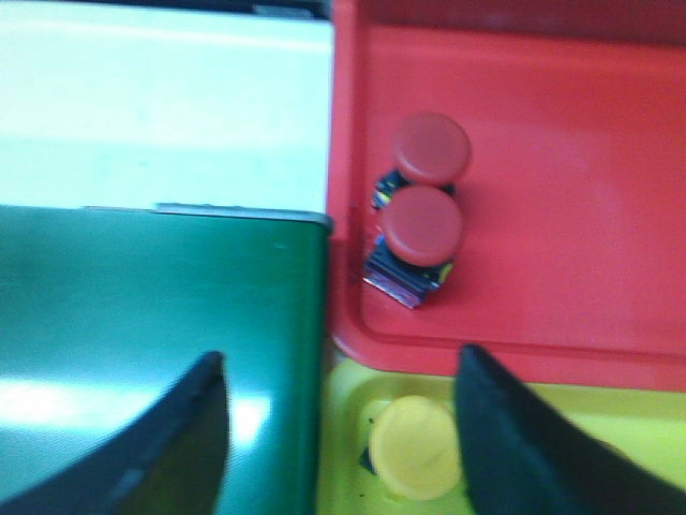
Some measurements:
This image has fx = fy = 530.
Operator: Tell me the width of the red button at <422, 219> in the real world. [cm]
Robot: 3.5 centimeters
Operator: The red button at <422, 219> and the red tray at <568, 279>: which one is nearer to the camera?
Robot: The red button
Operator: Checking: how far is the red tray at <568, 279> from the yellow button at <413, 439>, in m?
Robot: 0.157 meters
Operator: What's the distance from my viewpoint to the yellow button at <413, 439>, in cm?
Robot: 20.7 centimeters
